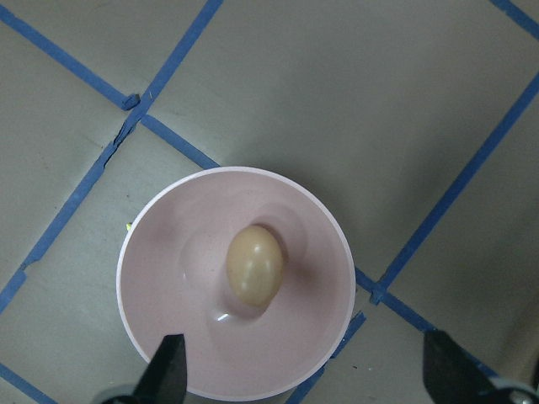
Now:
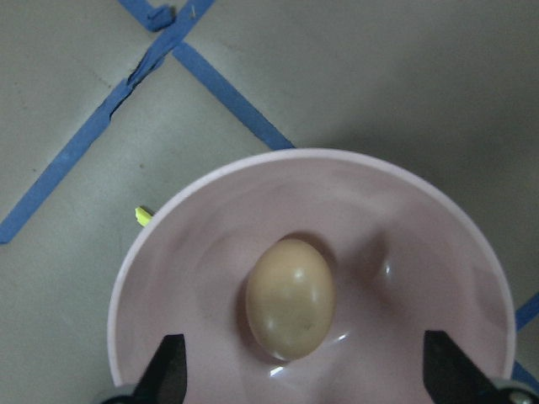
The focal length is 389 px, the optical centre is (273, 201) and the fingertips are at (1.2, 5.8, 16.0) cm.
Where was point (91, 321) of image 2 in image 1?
[101, 309]
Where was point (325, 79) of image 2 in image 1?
[239, 126]
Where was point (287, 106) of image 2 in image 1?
[218, 145]
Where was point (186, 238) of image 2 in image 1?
[163, 234]
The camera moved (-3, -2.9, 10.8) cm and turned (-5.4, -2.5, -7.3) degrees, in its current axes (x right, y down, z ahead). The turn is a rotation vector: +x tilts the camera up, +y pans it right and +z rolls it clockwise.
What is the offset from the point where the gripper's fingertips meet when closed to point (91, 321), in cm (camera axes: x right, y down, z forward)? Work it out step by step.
Same point in image 1: (101, 309)
Lens distortion: small
Without the rotation = (101, 309) rotated by (5.4, 2.5, 7.3) degrees = (114, 248)
Disparity in y = 248 - 321 = -73 px
Pixels from centre = 248 - 201 = 47 px
Depth = (focal length · move down - pixels from centre · move ahead) / disparity = (389 · (-2.9) - 47 · 10.8) / (-73) = (-1128.1 - 507.6) / (-73) = -1635.7 / (-73) = 22.4 cm
Right of the camera = (x - centre x) · depth / focal length = (91 - 273) · 22.4 / 389 = -10.5 cm
Down from the camera = (y - centre y) · depth / focal length = (321 - 201) · 22.4 / 389 = 6.9 cm
Offset = (right, down, depth) - fingertips = (-10.5, 6.9, 22.4) - (1.2, 5.8, 16.0) = (-11.7, 1.1, 6.4) cm
Would the fingertips close on that exact spot? no
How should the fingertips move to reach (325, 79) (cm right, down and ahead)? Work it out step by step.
Same point in image 1: (239, 126)
Lens distortion: small
Without the rotation = (239, 126) rotated by (5.4, 2.5, 7.3) degrees = (268, 85)
Disparity in x = 268 - 325 = -57 px
Pixels from centre = 268 - 273 = -5 px
Depth = (focal length · move right - pixels from centre · move ahead) / disparity = (389 · (-3) - (-5) · 10.8) / (-57) = (-1167 - (-54)) / (-57) = -1113 / (-57) = 19.5 cm
Right of the camera = (x - centre x) · depth / focal length = (325 - 273) · 19.5 / 389 = 2.6 cm
Down from the camera = (y - centre y) · depth / focal length = (79 - 201) · 19.5 / 389 = -6.1 cm
Offset = (right, down, depth) - fingertips = (2.6, -6.1, 19.5) - (1.2, 5.8, 16.0) = (1.4, -11.9, 3.5) cm
Would the fingertips close on that exact spot? no
